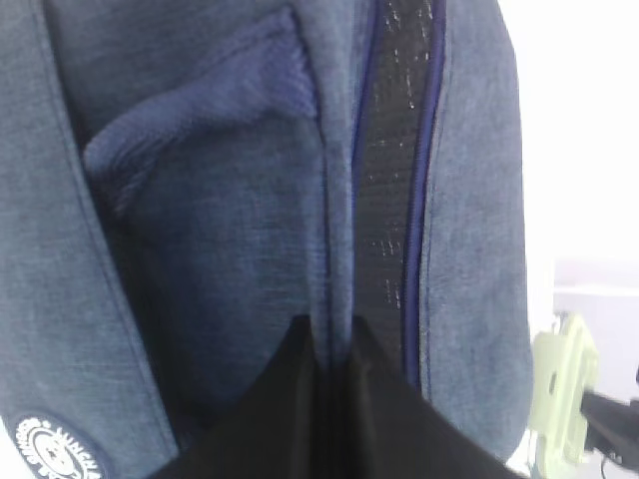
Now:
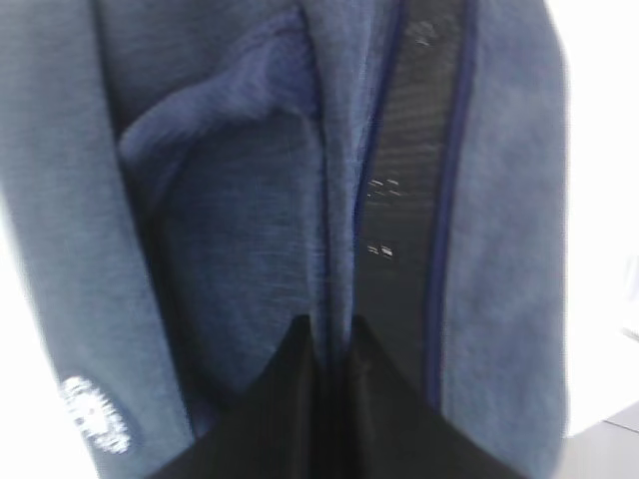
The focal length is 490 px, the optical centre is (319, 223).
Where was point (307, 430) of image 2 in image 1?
on the gripper
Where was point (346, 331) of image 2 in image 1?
on the gripper
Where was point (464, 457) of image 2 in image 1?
on the gripper
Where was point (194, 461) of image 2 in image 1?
on the gripper
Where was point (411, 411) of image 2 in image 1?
on the gripper
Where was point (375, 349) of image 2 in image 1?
on the gripper
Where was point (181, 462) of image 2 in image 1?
on the gripper
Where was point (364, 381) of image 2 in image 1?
on the gripper
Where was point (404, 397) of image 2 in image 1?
on the gripper
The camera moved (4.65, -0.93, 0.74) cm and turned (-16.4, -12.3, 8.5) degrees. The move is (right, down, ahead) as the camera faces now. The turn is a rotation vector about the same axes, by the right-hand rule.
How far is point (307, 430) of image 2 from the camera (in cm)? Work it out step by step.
In image 1: it moves with the camera, so can't triangulate
Depth by eye ≈ 7.2 cm
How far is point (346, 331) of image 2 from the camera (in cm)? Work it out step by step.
In image 1: it moves with the camera, so can't triangulate
Depth by eye ≈ 10.6 cm
